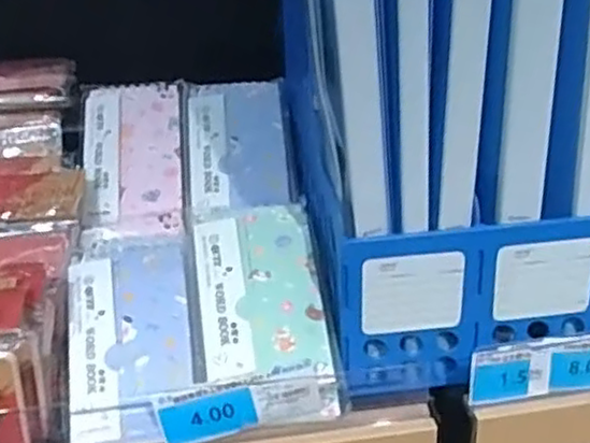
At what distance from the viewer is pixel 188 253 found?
50.0 cm

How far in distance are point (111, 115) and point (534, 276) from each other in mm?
355

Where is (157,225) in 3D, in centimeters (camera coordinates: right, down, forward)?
(-10.1, 0.3, 54.6)

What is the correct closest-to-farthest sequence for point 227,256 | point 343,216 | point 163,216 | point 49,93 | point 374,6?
1. point 374,6
2. point 343,216
3. point 227,256
4. point 163,216
5. point 49,93

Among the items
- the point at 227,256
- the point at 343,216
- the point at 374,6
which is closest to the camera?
the point at 374,6

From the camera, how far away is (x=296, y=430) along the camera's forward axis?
0.450m

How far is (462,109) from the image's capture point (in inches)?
16.49

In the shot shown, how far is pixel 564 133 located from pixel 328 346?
18.8 centimetres

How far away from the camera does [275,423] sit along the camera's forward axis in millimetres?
443

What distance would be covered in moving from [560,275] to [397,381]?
12.2 cm

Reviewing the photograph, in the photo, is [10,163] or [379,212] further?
[10,163]

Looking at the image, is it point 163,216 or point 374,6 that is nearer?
point 374,6

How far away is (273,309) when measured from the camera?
46.2cm

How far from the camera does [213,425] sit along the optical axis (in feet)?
1.433

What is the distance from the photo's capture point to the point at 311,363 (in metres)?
0.438

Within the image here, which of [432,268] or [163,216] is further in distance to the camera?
[163,216]

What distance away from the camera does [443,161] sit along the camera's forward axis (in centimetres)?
43.0

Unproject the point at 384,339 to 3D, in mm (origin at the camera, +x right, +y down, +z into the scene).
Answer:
(56, 74, 466)

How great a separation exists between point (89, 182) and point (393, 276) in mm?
263

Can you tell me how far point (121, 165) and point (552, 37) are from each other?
33.6 centimetres

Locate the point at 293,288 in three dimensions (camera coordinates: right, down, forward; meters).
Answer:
(-0.001, 0.043, 0.471)

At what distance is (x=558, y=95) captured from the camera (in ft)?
1.398

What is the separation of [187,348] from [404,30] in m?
0.232
